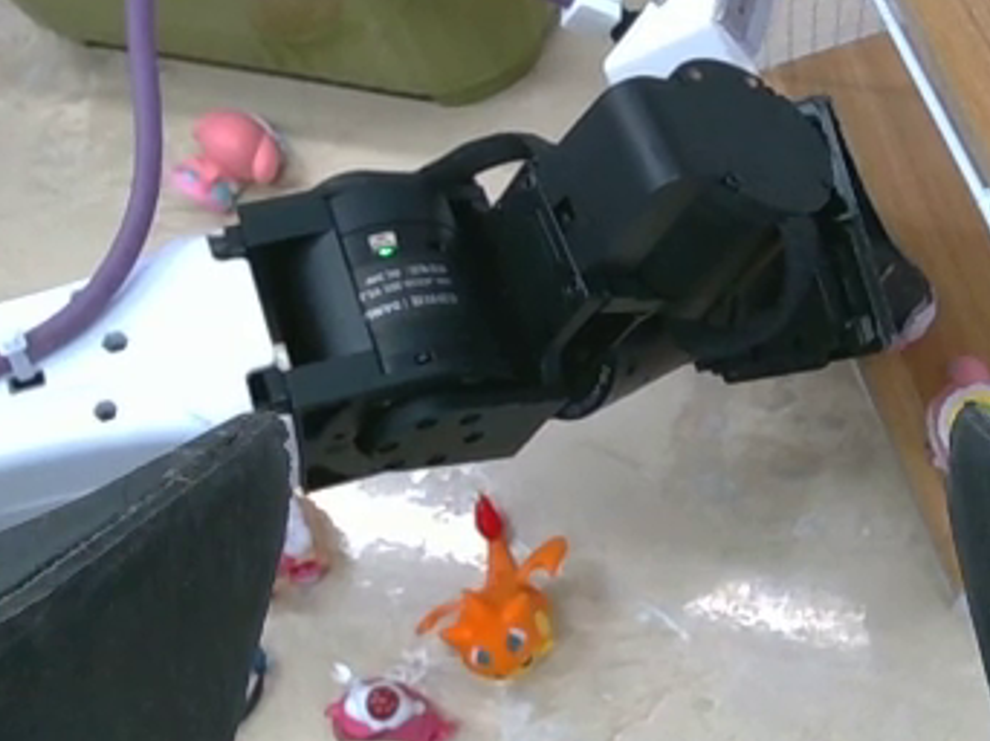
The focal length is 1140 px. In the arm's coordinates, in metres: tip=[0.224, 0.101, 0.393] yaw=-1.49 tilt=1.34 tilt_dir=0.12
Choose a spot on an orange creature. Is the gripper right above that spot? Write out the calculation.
Orange creature: at (499, 629)
Where the gripper would land: (748, 736)
Gap right in the image ≈ -0.097 m
Gap up in the image ≈ 0.036 m
Image right, in the arm's axes = (cos(yaw), sin(yaw)) = (cos(-1.49), sin(-1.49)) = (0.081, -0.997)
Image up, in the arm's axes = (-sin(yaw), cos(yaw)) = (0.997, 0.081)
Move = gap right × image right + gap up × image up = -0.097 × (0.081, -0.997) + 0.036 × (0.997, 0.081) = (0.028, 0.100) m
Goal = tip + move = (0.224, 0.101) + (0.028, 0.100) = (0.252, 0.201) m
Distance to move = √(0.028² + 0.100²) = 0.104 m
Lined up (within 0.02 m)? 0.104 ≥ 0.02, so no
